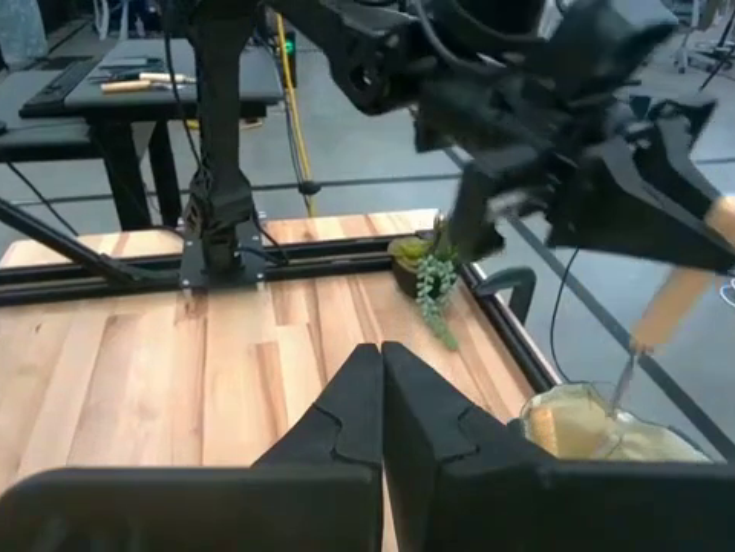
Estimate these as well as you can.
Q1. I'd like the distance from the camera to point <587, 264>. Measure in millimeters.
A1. ~2440 mm

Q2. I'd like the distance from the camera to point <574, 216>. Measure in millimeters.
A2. ~258 mm

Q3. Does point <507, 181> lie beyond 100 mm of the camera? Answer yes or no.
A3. yes

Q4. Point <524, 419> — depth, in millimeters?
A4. ~403 mm

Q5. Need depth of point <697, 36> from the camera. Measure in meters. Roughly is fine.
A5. ~5.70 m

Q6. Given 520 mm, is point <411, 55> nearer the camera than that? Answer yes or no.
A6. yes

